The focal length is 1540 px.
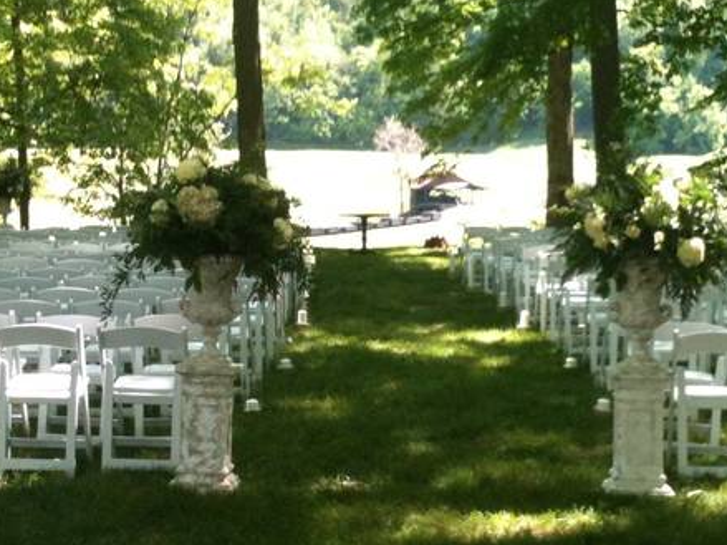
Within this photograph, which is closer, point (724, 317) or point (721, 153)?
point (724, 317)

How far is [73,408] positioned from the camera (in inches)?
344

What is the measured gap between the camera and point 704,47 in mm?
24735

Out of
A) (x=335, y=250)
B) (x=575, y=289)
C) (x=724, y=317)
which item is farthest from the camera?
(x=335, y=250)

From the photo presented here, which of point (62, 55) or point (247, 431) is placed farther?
point (62, 55)

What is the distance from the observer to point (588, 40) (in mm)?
24358

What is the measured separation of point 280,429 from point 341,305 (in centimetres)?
845

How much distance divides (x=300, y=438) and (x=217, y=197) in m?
2.35

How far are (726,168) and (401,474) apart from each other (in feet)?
76.2

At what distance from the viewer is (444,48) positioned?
99.5ft

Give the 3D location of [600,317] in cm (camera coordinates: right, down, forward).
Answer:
(196, 37, 1282)

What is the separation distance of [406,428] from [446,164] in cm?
3078

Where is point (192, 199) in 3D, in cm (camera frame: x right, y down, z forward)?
(-90, -38, 811)

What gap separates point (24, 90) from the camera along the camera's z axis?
29.7 m

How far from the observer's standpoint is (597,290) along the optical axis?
860 cm

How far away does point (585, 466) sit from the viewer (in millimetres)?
9200

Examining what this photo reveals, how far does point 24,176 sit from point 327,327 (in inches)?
604

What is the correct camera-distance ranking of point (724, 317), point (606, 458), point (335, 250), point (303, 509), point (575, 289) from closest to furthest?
point (303, 509)
point (606, 458)
point (724, 317)
point (575, 289)
point (335, 250)

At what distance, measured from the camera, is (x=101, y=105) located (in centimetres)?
2958

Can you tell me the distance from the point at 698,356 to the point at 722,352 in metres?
2.91

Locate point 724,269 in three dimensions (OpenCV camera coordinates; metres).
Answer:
(2.02, -0.02, 8.65)

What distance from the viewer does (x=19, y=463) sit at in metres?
8.86

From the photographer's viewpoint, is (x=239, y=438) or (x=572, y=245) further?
(x=239, y=438)
